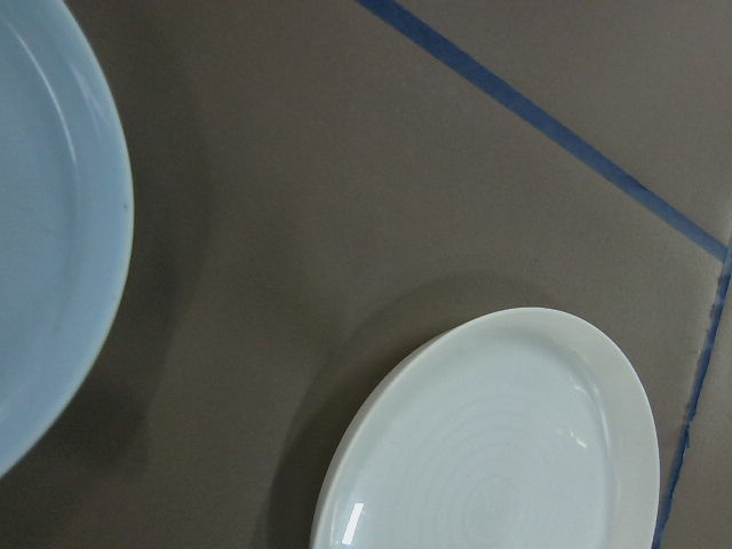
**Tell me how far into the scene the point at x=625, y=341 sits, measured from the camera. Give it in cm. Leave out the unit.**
28

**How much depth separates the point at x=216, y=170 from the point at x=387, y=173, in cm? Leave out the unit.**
3

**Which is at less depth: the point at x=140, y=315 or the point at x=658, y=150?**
point at x=140, y=315

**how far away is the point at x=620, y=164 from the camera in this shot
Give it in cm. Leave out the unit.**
26

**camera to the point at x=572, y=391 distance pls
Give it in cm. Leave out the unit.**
26

